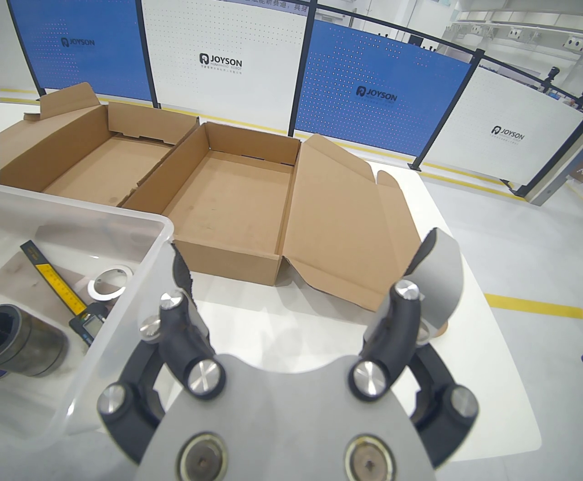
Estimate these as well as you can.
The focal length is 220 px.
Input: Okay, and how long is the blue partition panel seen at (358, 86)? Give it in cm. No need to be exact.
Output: 137
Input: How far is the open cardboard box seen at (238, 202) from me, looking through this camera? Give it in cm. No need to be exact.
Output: 40
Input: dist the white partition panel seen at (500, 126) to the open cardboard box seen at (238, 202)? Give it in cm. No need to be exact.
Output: 286
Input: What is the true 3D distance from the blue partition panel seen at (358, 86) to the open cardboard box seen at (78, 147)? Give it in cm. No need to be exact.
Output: 223
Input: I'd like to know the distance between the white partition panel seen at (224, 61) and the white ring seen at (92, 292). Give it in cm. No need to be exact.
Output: 240
